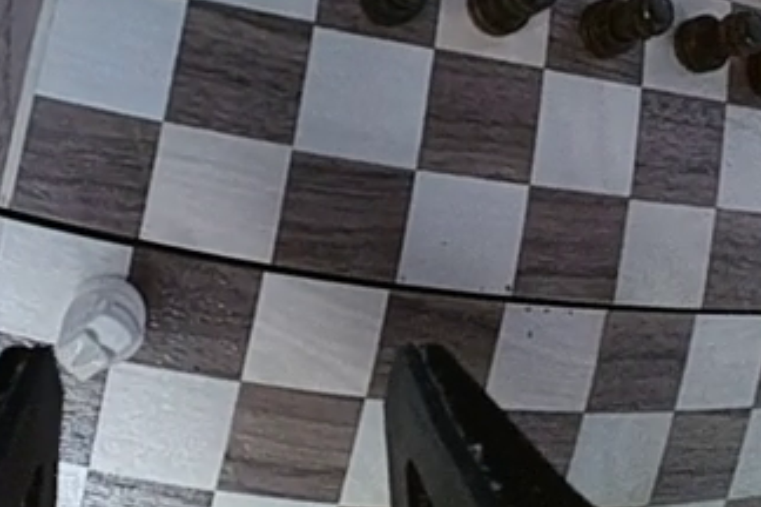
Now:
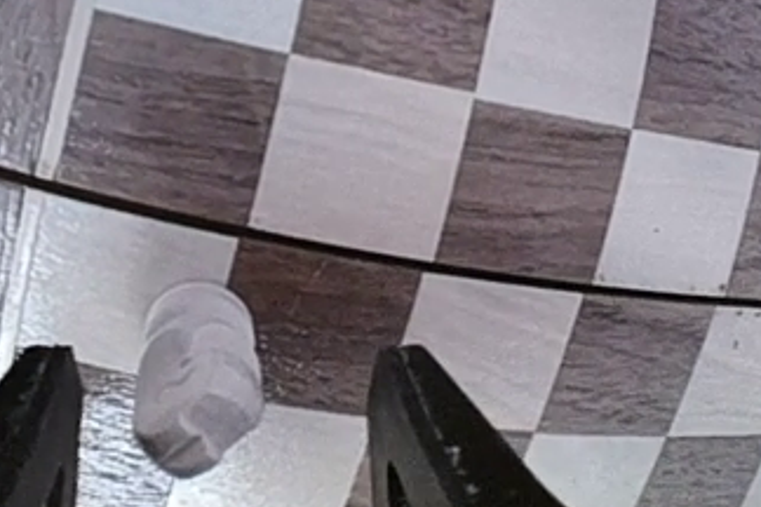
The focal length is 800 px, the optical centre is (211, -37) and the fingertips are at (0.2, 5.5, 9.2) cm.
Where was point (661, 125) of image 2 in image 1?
[440, 167]
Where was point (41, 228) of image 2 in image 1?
[0, 242]
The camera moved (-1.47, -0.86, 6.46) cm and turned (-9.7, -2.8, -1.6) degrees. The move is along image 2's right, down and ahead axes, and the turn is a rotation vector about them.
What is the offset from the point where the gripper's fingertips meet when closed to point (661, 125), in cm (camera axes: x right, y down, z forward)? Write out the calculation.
In image 1: (440, 167)
Lens distortion: too large to triangulate
Estimated depth ≈ 12.1 cm
Right of the camera ≈ 7.8 cm
Down from the camera ≈ 2.8 cm
Offset = (right, down, depth) - fingertips = (7.8, 2.8, 12.1) - (0.2, 5.5, 9.2) = (7.6, -2.7, 2.9) cm
Between the fingers? no
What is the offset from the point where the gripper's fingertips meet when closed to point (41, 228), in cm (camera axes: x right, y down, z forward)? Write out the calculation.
In image 1: (0, 242)
Lens distortion: too large to triangulate
Estimated depth ≈ 11.9 cm
Right of the camera ≈ -2.7 cm
Down from the camera ≈ 4.2 cm
Offset = (right, down, depth) - fingertips = (-2.7, 4.2, 11.9) - (0.2, 5.5, 9.2) = (-2.9, -1.3, 2.7) cm
Between the fingers? no
